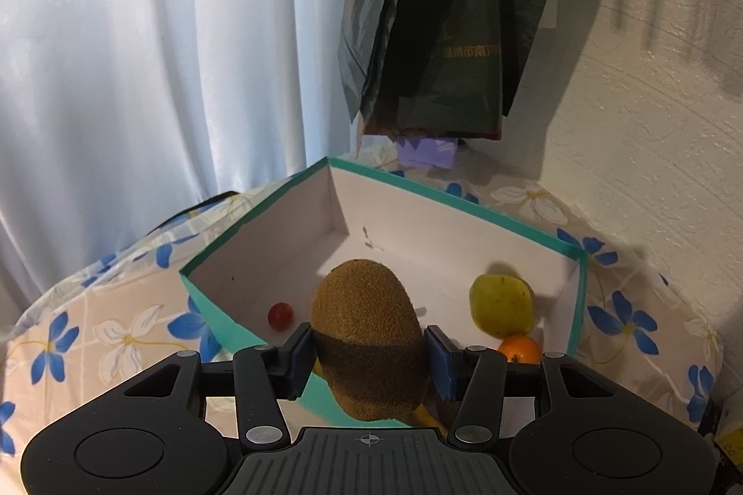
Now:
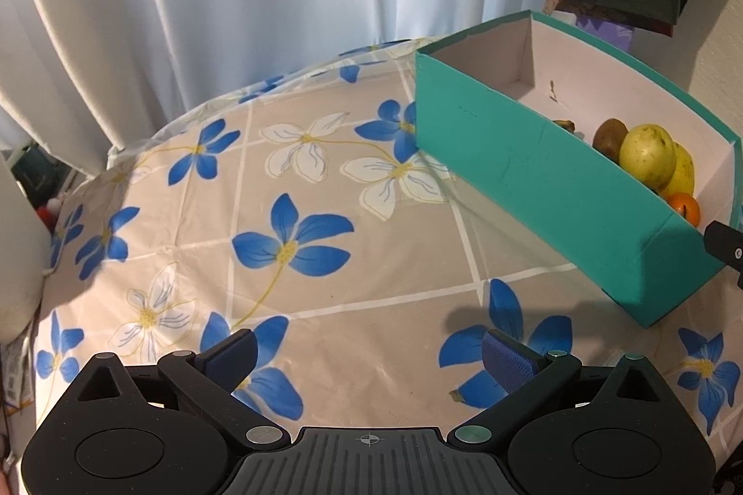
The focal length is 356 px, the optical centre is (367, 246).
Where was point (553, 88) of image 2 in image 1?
[367, 234]
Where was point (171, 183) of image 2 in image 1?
[33, 381]
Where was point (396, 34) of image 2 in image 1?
[218, 186]
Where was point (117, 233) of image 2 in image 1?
[4, 427]
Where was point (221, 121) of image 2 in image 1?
[65, 314]
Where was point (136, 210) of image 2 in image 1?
[13, 406]
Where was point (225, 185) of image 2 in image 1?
[72, 389]
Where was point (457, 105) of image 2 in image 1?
[225, 325]
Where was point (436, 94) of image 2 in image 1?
[208, 312]
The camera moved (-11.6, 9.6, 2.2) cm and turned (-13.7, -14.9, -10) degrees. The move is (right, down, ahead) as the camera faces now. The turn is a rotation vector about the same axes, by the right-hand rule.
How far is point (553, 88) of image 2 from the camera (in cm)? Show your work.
In image 1: (367, 234)
Lens distortion: too large to triangulate
Depth by eye ≈ 37.1 cm
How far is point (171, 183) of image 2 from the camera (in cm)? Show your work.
In image 1: (33, 381)
Lens distortion: too large to triangulate
Depth by eye ≈ 36.4 cm
